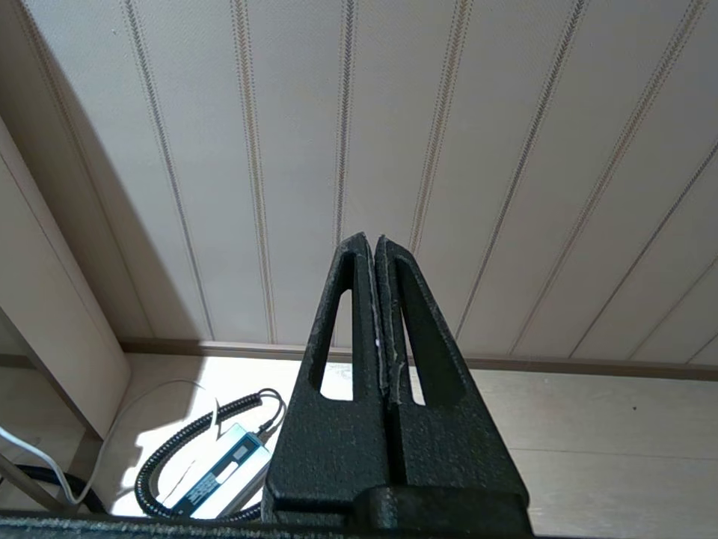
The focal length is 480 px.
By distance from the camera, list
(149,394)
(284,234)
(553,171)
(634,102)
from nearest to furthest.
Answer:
(634,102)
(553,171)
(284,234)
(149,394)

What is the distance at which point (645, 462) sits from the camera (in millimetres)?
731

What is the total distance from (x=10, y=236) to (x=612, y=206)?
24.60 inches

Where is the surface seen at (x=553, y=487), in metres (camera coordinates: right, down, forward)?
(0.276, 0.310, 0.699)

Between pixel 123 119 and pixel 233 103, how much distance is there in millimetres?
114

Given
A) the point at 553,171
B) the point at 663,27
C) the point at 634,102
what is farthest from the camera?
the point at 553,171

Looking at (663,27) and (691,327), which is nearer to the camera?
(663,27)

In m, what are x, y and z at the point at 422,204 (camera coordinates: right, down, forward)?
(0.069, -0.072, 0.543)

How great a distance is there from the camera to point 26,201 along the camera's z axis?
1.532 feet

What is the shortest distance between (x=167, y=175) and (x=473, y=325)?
463 millimetres

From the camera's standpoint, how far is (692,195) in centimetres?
53.5

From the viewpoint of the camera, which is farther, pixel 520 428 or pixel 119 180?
pixel 520 428

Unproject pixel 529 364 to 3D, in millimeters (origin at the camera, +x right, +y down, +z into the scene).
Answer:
(275, 154, 797)

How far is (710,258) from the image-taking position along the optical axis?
2.010 ft

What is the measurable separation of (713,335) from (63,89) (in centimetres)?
89.8

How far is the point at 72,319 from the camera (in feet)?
1.841

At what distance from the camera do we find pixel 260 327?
2.378 feet

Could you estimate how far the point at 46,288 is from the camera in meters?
0.506

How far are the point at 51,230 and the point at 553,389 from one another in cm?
75.0

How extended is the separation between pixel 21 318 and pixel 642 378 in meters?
0.892

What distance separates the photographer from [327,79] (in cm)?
43.3

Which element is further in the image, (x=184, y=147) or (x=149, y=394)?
(x=149, y=394)

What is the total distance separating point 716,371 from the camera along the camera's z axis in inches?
32.26
